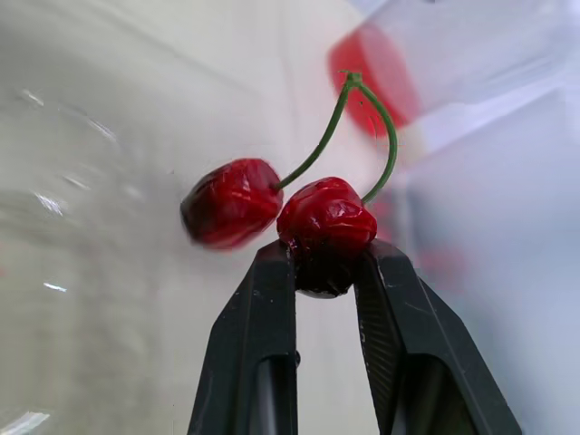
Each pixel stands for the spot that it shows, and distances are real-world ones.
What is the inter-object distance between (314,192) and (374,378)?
44 millimetres

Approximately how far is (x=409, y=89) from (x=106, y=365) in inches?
17.49

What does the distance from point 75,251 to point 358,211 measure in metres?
0.18

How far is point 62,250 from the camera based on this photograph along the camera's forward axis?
0.19 m

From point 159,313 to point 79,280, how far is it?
48 mm

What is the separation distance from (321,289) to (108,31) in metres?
0.27

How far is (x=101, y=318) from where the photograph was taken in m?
0.20

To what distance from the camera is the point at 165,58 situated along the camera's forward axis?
29.1 centimetres

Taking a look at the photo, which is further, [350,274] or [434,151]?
[434,151]

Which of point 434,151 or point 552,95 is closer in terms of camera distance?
point 552,95

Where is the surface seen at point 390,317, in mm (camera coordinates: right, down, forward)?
(17, 18, 63)

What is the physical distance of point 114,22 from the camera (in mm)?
266

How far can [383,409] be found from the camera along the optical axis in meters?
0.07

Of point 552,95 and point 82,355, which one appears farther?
point 552,95

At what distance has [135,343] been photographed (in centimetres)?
20.3

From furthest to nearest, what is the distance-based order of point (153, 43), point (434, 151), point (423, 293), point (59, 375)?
point (434, 151), point (153, 43), point (59, 375), point (423, 293)

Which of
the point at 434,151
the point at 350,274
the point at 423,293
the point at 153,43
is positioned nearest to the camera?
the point at 423,293

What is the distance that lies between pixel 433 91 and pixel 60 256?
448mm

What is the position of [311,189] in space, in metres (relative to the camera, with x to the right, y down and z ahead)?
(0.005, -0.007, 0.092)

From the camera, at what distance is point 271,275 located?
71 millimetres

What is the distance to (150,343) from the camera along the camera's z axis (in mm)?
208

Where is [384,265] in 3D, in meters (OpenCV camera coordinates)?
(0.019, 0.010, 0.074)

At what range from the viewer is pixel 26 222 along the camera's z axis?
0.19 metres
